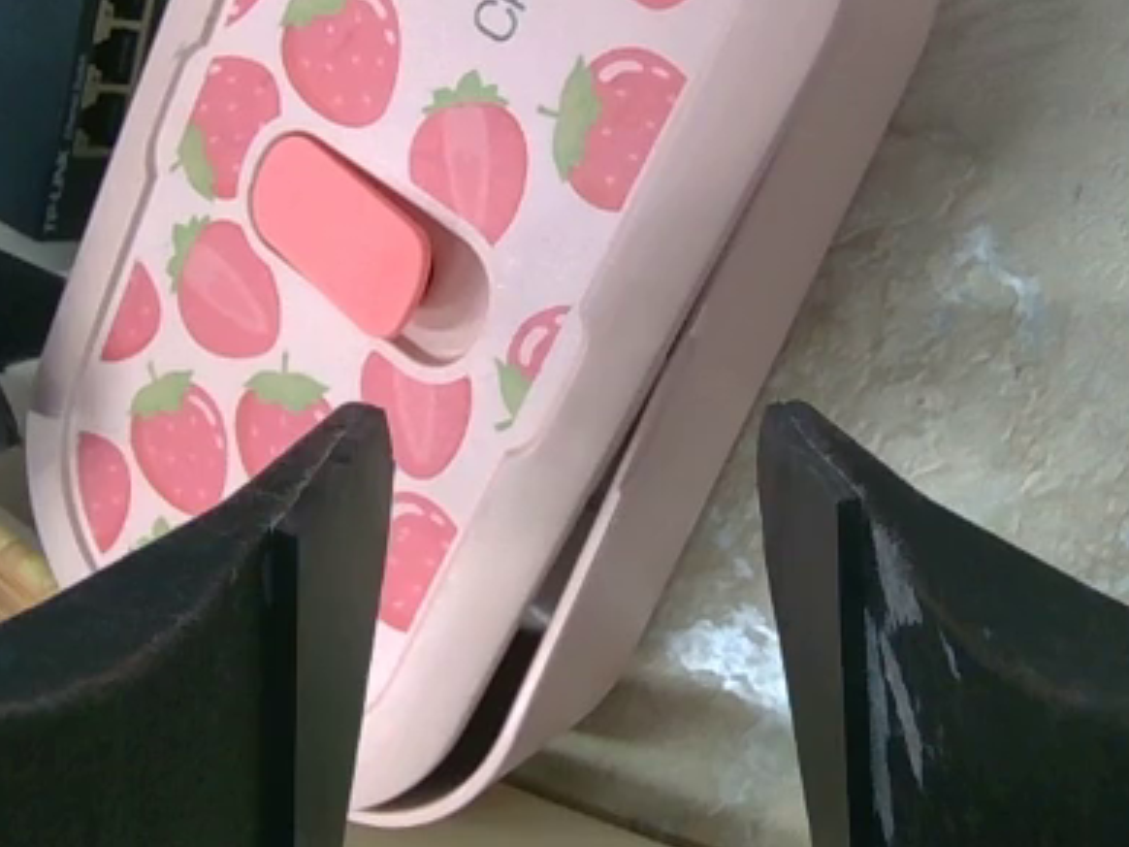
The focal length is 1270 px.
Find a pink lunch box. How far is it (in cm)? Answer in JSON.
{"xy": [554, 7], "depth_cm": 16.7}
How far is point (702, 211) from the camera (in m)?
0.16
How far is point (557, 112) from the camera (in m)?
0.17
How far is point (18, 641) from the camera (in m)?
0.08
